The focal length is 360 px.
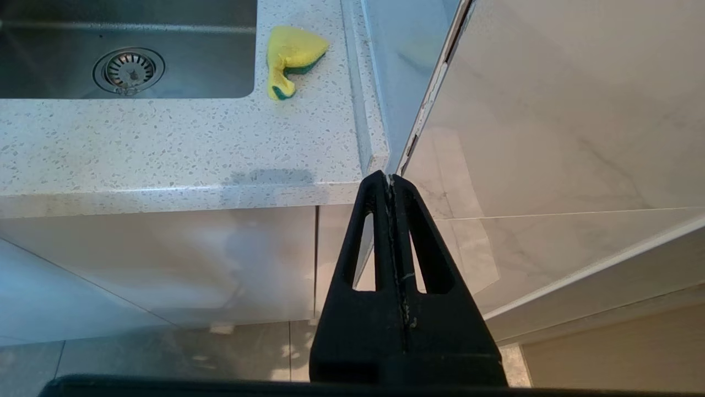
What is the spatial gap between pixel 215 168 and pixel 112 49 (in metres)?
0.520

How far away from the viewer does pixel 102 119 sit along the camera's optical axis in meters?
0.305

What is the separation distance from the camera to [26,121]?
296 millimetres

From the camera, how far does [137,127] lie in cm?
30.5

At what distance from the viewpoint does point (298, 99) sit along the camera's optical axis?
0.337 metres

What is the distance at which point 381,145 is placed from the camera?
0.273 metres

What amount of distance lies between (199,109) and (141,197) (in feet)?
0.304

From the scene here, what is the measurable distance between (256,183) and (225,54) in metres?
0.461

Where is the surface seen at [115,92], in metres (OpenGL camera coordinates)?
(-0.399, 0.184, -0.589)

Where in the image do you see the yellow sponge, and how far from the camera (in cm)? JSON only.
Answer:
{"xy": [291, 55], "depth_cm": 33.6}

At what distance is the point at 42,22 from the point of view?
626mm

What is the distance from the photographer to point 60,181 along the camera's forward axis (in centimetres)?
27.5

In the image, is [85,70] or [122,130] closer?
[122,130]

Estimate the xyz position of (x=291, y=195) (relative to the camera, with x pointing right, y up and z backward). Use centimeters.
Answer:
(-5.3, 0.6, -30.0)

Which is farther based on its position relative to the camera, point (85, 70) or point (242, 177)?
point (85, 70)

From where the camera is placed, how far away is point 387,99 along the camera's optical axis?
0.270m

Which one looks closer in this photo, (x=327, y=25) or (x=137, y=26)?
(x=327, y=25)

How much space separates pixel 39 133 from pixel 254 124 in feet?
0.570
